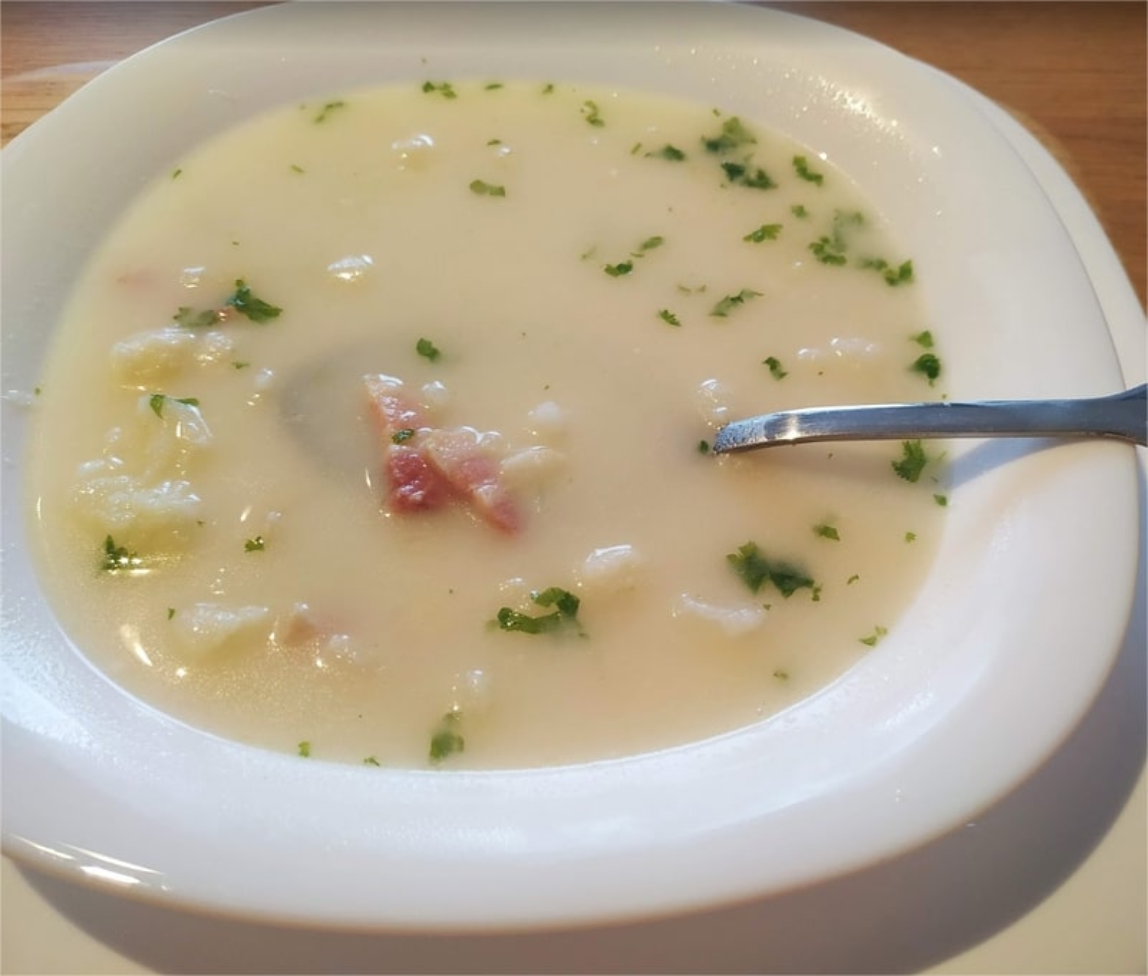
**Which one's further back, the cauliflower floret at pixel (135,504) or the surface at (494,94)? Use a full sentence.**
For the cauliflower floret at pixel (135,504) versus the surface at (494,94), the deeper object is the surface at (494,94).

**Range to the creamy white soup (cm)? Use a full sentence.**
By my estimate, the creamy white soup is 28.6 cm from the camera.

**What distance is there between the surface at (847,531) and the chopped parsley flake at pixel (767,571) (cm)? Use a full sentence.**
Taking depth into account, the surface at (847,531) and the chopped parsley flake at pixel (767,571) are 1.7 cm apart.

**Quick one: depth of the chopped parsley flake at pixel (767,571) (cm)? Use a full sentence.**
By my estimate, the chopped parsley flake at pixel (767,571) is 27.0 cm from the camera.

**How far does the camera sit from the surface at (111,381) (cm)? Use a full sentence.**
The surface at (111,381) has a depth from the camera of 28.9 cm.

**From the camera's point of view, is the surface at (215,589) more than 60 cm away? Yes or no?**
no

